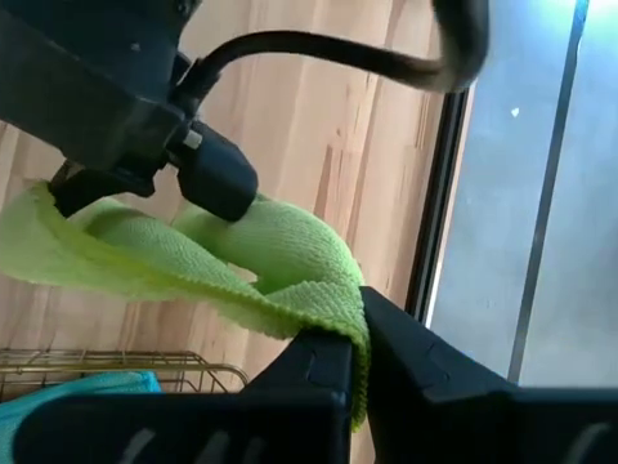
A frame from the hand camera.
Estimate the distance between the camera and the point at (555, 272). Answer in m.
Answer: 1.86 m
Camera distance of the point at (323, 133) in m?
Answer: 0.45 m
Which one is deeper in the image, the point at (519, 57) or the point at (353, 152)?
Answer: the point at (519, 57)
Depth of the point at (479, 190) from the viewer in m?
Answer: 1.63 m
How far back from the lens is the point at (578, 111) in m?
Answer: 1.88 m
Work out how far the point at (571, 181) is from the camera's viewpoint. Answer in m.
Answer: 1.88 m
